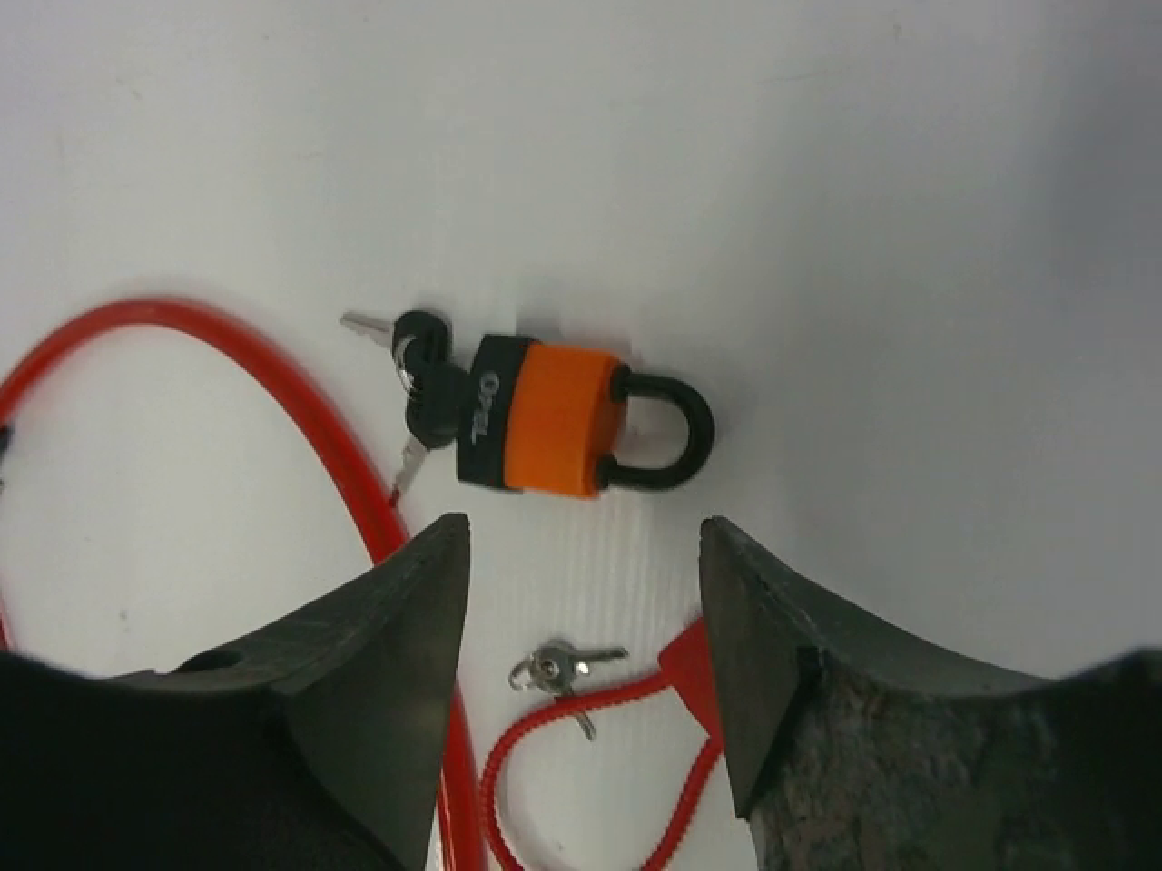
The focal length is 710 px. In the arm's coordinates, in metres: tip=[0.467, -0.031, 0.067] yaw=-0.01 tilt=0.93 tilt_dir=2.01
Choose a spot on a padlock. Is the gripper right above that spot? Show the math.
Padlock: pixel (541, 418)
Where the gripper would land: (690, 497)
Gap right in the picture: about -0.034 m
Gap up in the picture: about 0.023 m
Picture right, in the arm's axes = (cos(yaw), sin(yaw)) = (cos(-0.01), sin(-0.01)) = (1.000, -0.010)
Picture up, in the arm's axes = (-sin(yaw), cos(yaw)) = (0.010, 1.000)
Move = gap right * picture right + gap up * picture up = -0.034 * (1.000, -0.010) + 0.023 * (0.010, 1.000) = (-0.034, 0.023) m
Goal = tip + move = (0.467, -0.031) + (-0.034, 0.023) = (0.433, -0.008) m
Distance to move = sqrt((-0.034)^2 + 0.023^2) = 0.041 m
Lined up (within 0.02 m)? 0.041 >= 0.02, so no
